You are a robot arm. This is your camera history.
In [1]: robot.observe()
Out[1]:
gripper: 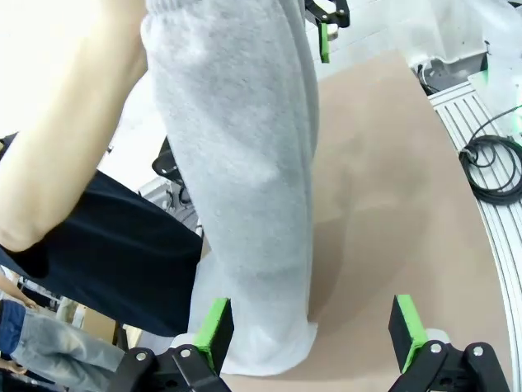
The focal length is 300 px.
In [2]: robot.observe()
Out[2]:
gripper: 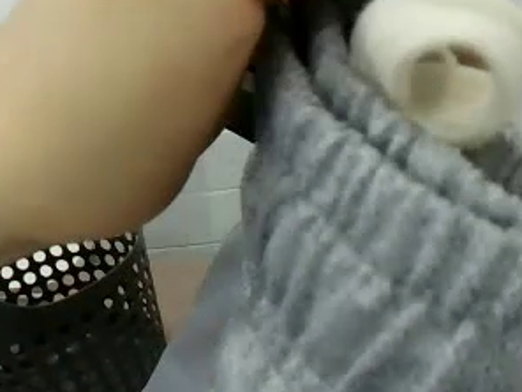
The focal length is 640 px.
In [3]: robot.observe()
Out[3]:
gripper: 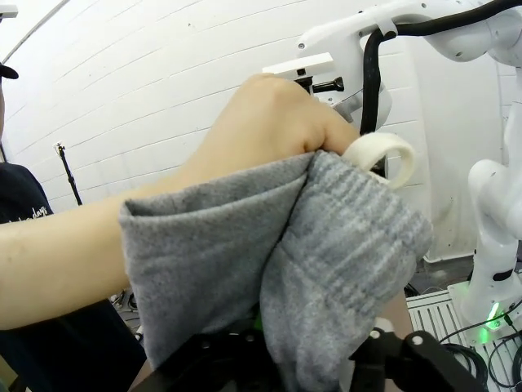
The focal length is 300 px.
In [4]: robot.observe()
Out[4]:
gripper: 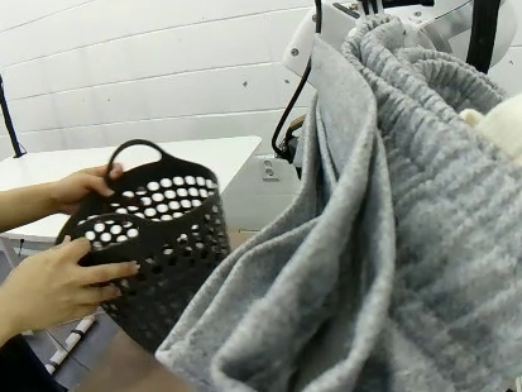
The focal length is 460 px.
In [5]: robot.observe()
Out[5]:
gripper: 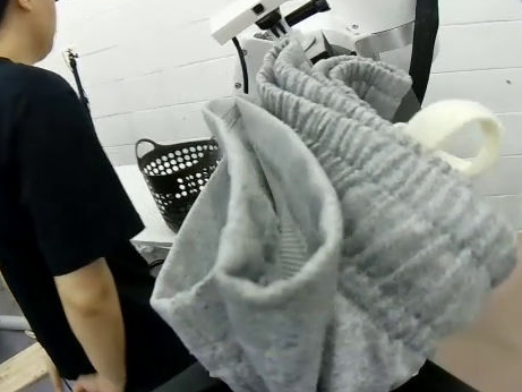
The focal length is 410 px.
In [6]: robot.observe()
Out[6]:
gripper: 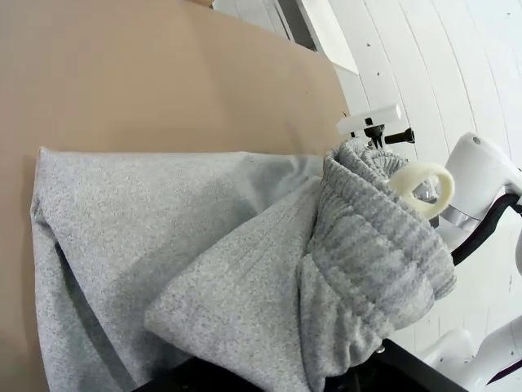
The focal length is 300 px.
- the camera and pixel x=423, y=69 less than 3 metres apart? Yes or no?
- yes
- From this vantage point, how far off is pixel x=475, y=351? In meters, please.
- 0.56 metres
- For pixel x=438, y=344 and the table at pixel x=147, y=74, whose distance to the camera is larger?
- pixel x=438, y=344
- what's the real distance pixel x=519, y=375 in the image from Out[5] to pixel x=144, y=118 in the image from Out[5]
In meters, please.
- 2.03 metres
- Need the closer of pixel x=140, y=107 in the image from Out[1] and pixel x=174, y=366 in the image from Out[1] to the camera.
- pixel x=174, y=366 in the image from Out[1]
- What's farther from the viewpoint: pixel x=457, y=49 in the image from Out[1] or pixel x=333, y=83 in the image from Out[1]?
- pixel x=457, y=49 in the image from Out[1]
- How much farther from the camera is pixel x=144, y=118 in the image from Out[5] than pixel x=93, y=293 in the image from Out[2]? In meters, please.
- 1.58 metres
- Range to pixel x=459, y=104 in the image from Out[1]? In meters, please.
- 0.63 metres
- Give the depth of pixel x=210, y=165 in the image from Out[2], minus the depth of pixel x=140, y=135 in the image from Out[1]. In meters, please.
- 0.44 metres
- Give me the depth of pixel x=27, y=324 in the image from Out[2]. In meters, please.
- 0.49 metres
